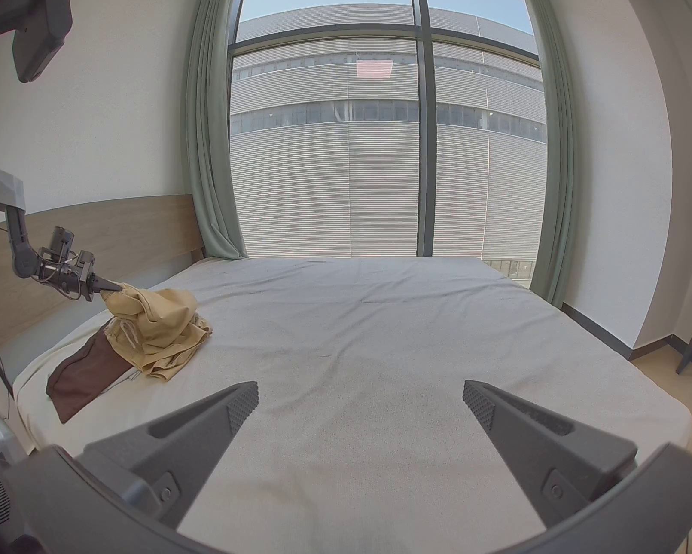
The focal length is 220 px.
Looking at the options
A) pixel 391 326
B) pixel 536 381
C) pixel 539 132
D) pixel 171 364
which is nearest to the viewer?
pixel 536 381

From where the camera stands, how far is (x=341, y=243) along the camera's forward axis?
1571mm

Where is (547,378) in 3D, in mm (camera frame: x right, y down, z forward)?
(451, 235, 362)

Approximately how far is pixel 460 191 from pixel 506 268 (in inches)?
27.40

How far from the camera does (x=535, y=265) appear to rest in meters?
1.308

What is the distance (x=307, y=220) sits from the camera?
1.523m

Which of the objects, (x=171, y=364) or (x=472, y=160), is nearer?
(x=171, y=364)

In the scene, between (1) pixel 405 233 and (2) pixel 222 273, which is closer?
(2) pixel 222 273

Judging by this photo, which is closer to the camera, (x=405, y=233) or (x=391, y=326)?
(x=391, y=326)

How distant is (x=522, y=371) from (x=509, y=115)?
1.696 metres

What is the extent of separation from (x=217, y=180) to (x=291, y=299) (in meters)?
1.068

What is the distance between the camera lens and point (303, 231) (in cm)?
154.7

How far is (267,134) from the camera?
4.396ft

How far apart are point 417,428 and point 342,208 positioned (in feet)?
4.543

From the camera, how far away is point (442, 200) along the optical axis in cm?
134.3

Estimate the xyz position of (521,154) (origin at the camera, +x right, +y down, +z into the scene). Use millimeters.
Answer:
(1238, -872, 1170)

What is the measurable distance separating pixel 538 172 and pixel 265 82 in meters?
2.077

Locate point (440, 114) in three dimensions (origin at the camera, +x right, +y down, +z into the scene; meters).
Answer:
(0.603, -1.055, 1.169)

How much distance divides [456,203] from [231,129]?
1671mm

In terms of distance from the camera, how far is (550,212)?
3.771 ft

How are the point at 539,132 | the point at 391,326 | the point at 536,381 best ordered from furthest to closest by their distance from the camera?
the point at 539,132
the point at 391,326
the point at 536,381

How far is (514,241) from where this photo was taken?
1.372 m

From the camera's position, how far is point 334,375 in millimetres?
469
